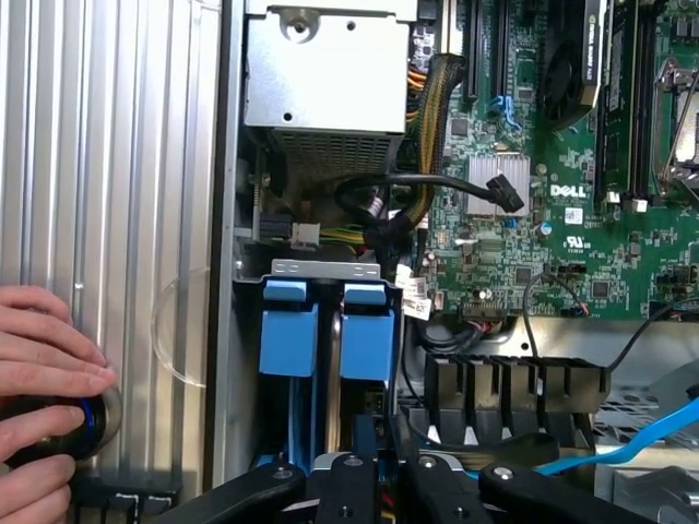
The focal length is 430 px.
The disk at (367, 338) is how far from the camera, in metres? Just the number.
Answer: 0.177
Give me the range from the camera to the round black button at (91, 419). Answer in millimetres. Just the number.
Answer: 306
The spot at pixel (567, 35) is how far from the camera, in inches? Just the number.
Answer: 10.4
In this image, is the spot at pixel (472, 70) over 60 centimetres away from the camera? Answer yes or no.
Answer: no
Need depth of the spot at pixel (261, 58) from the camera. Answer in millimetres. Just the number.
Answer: 166
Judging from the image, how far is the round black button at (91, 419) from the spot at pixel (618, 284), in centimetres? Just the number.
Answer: 40.0
